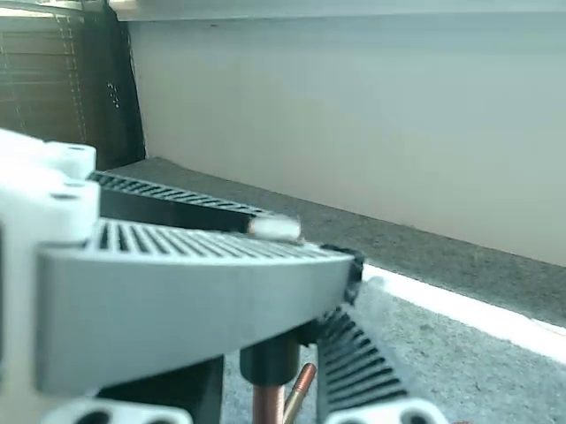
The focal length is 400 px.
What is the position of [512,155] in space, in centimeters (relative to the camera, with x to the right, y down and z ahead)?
(22.7, -5.9, 41.4)

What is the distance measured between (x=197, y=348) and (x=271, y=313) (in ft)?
0.056

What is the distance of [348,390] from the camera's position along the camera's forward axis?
0.278 feet

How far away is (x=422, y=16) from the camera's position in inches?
16.46

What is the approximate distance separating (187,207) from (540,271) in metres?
0.412

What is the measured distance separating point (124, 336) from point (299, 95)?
513 mm

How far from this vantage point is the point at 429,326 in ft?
1.103

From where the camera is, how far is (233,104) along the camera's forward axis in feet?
2.022

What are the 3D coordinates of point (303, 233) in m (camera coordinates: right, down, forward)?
(0.013, 0.026, 0.488)

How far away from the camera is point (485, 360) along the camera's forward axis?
301 mm

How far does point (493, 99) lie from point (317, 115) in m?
0.215

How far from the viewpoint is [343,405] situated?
0.082 metres

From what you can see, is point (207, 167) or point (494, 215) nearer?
point (494, 215)

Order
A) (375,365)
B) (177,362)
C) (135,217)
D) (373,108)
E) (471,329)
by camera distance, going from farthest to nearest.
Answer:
1. (373,108)
2. (471,329)
3. (135,217)
4. (375,365)
5. (177,362)

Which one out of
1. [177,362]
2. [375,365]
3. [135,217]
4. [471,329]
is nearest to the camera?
[177,362]

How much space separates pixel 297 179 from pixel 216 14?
0.830ft

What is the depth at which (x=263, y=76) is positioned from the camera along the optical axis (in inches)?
22.21

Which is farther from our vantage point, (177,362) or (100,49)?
(100,49)

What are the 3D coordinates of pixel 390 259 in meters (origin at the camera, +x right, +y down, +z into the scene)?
(0.106, 0.051, 0.436)

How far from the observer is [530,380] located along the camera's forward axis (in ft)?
0.930

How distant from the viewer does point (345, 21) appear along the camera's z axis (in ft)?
1.537

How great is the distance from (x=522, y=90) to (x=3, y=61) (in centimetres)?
67.9

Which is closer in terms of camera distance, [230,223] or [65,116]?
[230,223]
